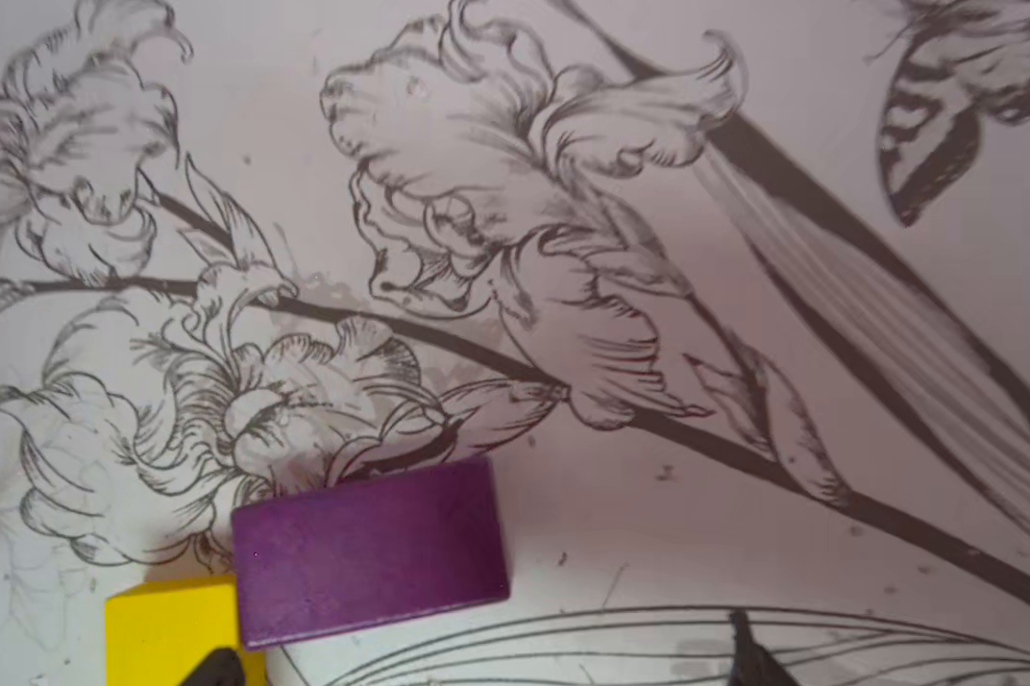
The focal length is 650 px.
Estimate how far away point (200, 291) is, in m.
0.170
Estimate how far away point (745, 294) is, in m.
0.159
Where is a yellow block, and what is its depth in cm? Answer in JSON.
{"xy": [169, 623], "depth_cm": 14.2}
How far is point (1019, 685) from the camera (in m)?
0.142
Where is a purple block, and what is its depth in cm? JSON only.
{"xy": [380, 551], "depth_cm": 14.2}
